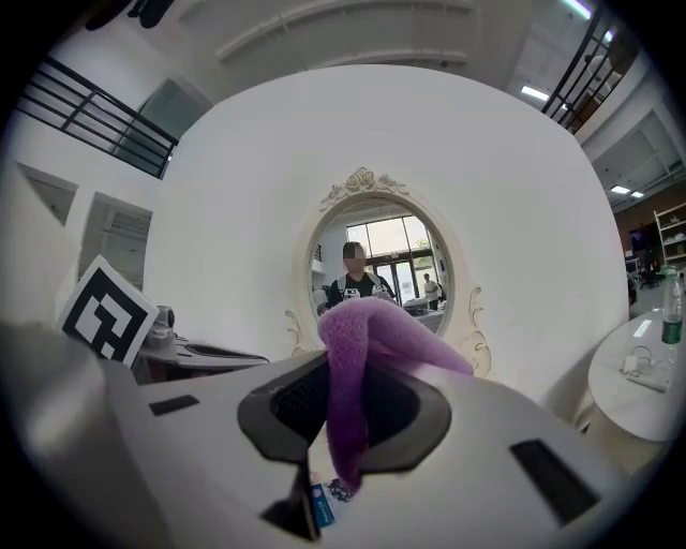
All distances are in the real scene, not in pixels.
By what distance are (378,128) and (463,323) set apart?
0.77m

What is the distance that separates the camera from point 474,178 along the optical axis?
0.42 m

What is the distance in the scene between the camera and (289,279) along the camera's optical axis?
1.738 feet

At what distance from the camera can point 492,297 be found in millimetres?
375

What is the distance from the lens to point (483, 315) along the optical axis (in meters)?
0.38

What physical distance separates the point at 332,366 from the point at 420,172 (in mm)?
604

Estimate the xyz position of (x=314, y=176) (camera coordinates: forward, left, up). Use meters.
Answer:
(0.553, 0.117, 0.363)

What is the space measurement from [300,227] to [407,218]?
0.36 meters

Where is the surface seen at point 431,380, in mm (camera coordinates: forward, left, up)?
(62, -40, -50)

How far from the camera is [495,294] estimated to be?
14.70 inches

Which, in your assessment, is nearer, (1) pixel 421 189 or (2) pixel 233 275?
(1) pixel 421 189

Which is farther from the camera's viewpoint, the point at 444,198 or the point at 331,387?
the point at 444,198

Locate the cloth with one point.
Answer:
(358,354)

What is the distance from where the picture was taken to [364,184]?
0.49 m

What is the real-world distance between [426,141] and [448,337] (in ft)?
2.24

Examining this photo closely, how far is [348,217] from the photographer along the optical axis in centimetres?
55.0

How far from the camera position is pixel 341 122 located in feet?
1.85

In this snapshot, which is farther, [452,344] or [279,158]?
[279,158]
